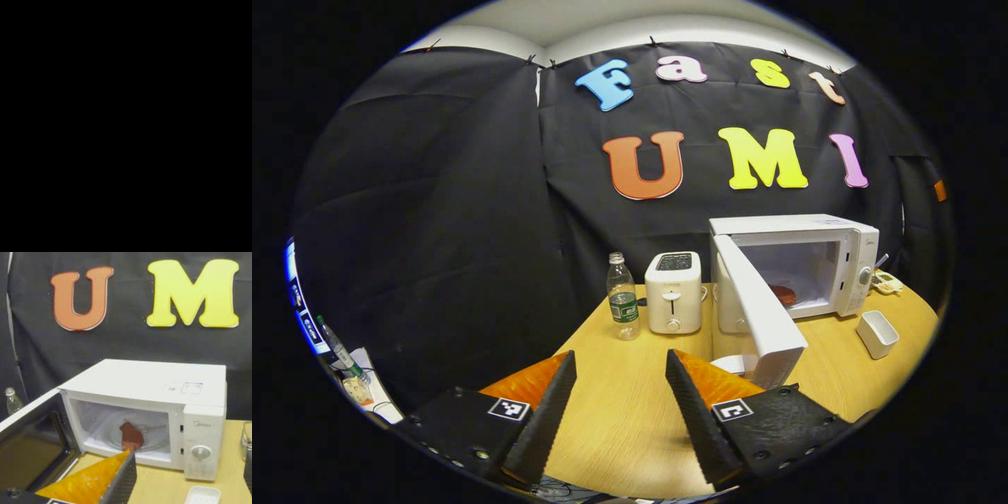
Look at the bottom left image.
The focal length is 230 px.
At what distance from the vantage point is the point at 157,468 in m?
0.581

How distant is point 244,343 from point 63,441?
718mm

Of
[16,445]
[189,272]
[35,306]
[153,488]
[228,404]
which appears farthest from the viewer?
[35,306]

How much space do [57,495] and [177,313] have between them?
83.8 centimetres

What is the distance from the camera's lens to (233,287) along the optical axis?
69.3 centimetres

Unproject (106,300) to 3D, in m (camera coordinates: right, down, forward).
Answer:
(-0.097, -0.368, 0.893)

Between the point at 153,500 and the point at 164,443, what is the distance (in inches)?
8.81

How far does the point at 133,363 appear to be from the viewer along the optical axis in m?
0.745

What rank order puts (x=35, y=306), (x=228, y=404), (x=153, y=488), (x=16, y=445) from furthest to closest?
1. (x=35, y=306)
2. (x=228, y=404)
3. (x=153, y=488)
4. (x=16, y=445)

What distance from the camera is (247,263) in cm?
63.5

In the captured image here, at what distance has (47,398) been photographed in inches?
20.34

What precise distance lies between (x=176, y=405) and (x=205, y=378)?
17.0 cm

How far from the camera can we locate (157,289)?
32.08 inches

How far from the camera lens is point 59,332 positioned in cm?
102.1

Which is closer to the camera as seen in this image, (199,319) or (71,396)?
(71,396)

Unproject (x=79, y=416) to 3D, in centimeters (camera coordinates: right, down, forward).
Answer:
(-13.3, 11.8, 60.2)

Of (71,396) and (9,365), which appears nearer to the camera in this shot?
(71,396)

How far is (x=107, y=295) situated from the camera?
2.904ft

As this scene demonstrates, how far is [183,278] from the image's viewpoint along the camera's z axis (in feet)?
2.497

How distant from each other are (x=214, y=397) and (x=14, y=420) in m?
0.441

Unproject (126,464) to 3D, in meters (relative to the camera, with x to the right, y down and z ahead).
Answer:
(-0.002, 0.062, 0.134)

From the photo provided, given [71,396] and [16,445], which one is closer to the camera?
[16,445]

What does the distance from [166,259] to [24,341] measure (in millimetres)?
831
